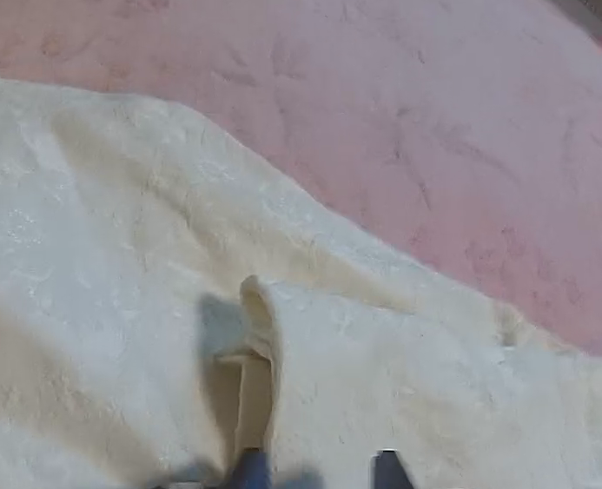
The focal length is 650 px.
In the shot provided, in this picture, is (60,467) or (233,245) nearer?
(60,467)

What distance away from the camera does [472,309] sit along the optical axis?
0.925 ft

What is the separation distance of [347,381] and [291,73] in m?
0.204

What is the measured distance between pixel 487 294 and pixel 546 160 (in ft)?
0.572

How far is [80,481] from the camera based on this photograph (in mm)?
150

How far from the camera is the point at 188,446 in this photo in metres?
0.171

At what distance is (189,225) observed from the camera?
221 millimetres

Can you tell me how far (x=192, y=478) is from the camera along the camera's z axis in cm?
16.6

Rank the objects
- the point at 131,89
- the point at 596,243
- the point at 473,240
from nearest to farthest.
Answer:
the point at 131,89 < the point at 473,240 < the point at 596,243

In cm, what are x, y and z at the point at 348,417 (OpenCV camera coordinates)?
(1.3, 4.8, 17.7)

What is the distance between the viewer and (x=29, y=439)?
15.0 centimetres

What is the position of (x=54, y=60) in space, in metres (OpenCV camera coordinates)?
(-0.101, -0.077, 0.248)

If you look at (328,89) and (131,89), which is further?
(328,89)

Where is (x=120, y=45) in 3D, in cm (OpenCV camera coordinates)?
(-8.1, -9.0, 27.7)

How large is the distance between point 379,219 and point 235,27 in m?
0.129

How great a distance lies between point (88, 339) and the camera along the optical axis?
0.571ft

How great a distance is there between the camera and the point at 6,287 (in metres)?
0.166

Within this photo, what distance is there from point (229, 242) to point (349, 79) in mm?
179

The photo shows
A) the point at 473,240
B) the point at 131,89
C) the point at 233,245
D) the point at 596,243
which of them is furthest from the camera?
the point at 596,243

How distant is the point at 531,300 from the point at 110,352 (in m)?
0.246

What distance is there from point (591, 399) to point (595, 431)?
1.8 centimetres

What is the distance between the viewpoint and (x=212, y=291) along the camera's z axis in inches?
8.30

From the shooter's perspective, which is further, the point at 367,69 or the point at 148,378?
the point at 367,69
